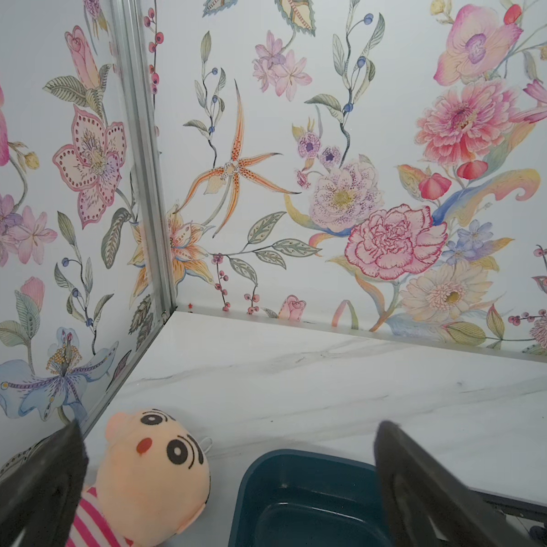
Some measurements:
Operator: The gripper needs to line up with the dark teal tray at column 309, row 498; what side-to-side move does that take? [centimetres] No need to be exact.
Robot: It's 9 centimetres right.
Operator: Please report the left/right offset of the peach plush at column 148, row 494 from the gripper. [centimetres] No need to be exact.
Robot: For the peach plush at column 148, row 494: 7 centimetres left.
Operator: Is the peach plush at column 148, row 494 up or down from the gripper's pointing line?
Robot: Shift down.
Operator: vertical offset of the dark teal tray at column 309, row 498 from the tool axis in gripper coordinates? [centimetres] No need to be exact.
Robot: It's 26 centimetres down in the gripper's frame.
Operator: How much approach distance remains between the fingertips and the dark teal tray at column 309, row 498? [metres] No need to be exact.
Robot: About 0.12 metres.
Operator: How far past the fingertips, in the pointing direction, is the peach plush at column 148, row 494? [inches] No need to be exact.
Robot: Approximately 4 inches.
